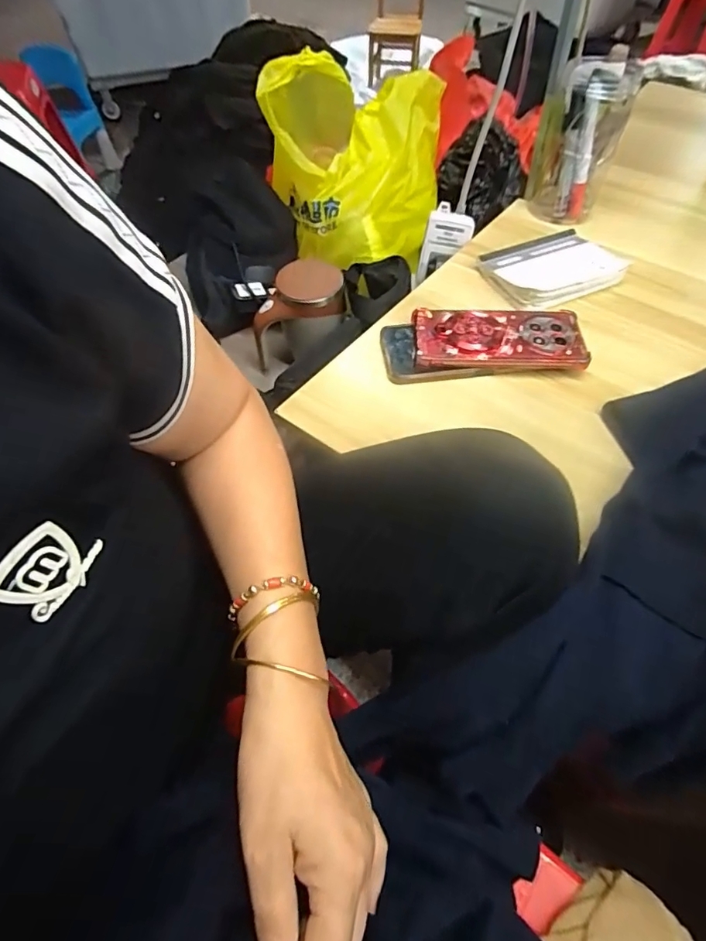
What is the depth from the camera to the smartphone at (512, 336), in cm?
49.0
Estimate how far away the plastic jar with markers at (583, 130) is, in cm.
59.4
